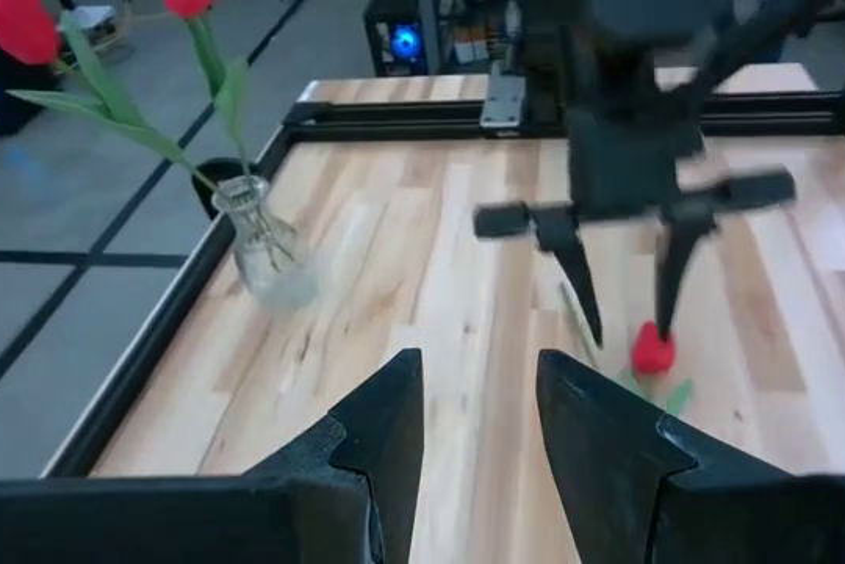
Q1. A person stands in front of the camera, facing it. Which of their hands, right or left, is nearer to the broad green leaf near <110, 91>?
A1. right

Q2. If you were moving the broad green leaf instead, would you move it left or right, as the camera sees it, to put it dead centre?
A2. right

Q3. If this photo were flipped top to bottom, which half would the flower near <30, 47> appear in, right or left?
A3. left

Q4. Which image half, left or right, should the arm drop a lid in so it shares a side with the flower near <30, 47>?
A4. left

